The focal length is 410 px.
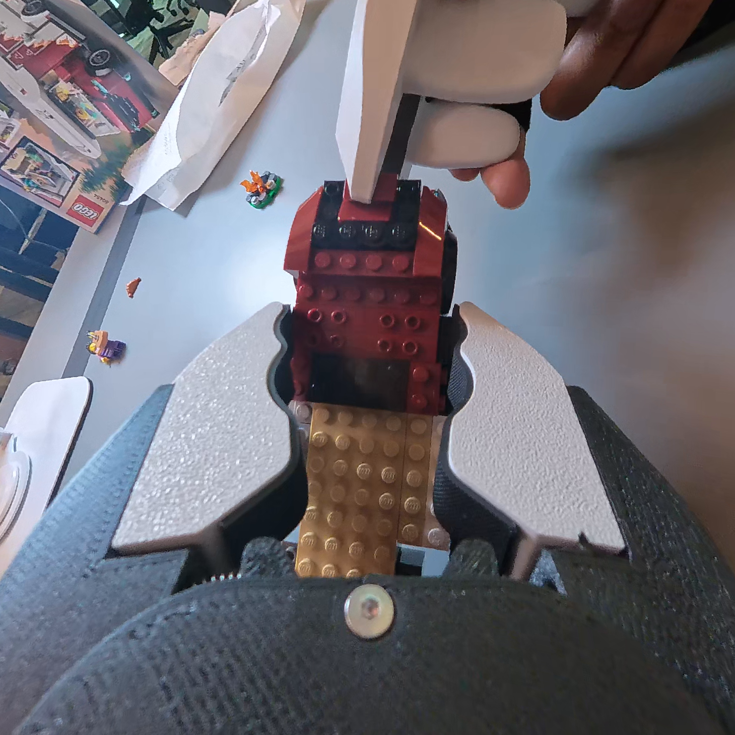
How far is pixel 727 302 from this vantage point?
13.4 cm

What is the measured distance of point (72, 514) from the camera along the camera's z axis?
0.067m

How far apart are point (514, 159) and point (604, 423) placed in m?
0.117

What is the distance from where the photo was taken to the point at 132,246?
443mm

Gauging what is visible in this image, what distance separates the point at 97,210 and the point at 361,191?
1.816 feet

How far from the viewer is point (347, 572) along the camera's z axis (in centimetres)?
12.8

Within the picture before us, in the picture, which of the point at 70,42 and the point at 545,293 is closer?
the point at 545,293

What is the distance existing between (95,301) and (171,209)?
144mm

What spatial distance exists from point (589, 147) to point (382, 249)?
13.3 cm

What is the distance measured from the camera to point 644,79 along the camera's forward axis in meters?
0.146

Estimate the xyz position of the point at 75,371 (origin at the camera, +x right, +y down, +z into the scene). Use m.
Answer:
(-0.291, 0.001, 0.411)

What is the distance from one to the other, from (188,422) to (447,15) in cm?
12.3

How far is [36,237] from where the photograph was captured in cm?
198.2

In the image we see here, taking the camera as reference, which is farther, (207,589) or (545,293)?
(545,293)

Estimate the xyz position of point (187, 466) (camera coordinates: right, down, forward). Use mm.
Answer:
(-32, 17, 74)

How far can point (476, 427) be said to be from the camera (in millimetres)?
82

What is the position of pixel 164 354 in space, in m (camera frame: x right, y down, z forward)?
(-0.162, -0.012, 0.327)

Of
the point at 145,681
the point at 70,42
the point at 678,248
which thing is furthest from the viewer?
the point at 70,42

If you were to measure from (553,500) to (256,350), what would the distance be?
0.238ft

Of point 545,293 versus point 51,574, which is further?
point 545,293

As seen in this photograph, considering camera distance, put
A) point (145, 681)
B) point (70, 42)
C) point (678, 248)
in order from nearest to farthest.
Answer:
1. point (145, 681)
2. point (678, 248)
3. point (70, 42)

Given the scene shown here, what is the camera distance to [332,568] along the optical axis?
12.8cm

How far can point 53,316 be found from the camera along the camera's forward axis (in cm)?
50.7
